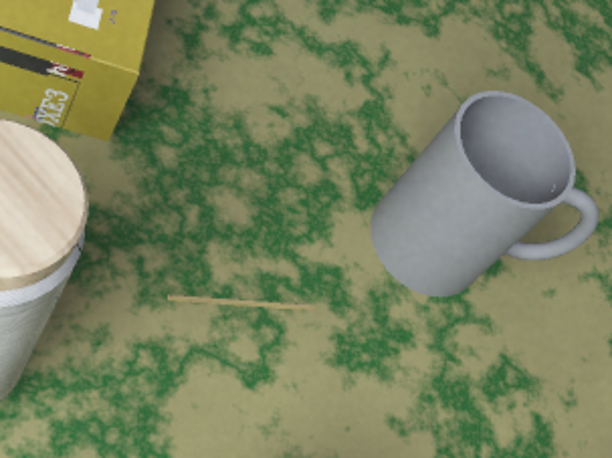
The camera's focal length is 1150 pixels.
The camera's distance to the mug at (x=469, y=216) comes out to 580 mm.
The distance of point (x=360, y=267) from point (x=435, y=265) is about 44 mm.
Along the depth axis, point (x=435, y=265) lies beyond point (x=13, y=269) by 218 mm.
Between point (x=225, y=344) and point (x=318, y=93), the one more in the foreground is point (x=225, y=344).
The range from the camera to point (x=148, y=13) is 584 mm.
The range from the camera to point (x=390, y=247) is 633 mm.
